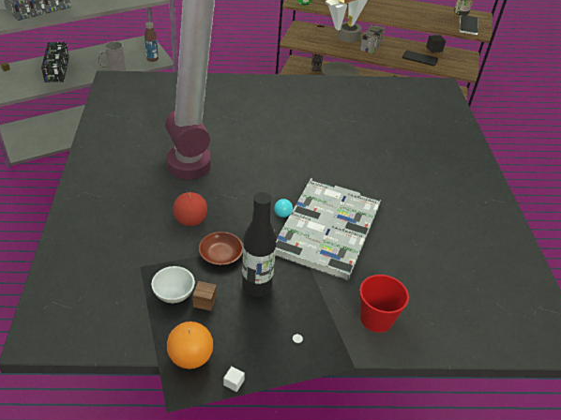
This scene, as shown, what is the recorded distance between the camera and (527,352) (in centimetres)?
108.2

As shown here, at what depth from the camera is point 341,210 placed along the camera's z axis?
1294mm

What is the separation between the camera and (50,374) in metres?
1.663

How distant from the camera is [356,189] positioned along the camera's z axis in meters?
1.374

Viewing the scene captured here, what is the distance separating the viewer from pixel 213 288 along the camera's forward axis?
3.574ft

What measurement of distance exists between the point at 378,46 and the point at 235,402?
1828 millimetres

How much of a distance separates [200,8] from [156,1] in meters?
1.200

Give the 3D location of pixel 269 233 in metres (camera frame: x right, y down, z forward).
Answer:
(-0.019, 0.042, 1.028)

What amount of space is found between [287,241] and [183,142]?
321 millimetres

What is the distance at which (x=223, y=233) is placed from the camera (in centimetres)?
121.9

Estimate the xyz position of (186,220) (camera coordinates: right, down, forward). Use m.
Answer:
(-0.197, 0.023, 1.213)

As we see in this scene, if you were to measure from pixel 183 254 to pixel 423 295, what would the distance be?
0.484 m

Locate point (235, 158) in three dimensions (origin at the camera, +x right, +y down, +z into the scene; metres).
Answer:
(-0.111, -0.125, 1.427)

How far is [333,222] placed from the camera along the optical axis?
49.77 inches

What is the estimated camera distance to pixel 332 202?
1311mm

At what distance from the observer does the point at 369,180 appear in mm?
1401
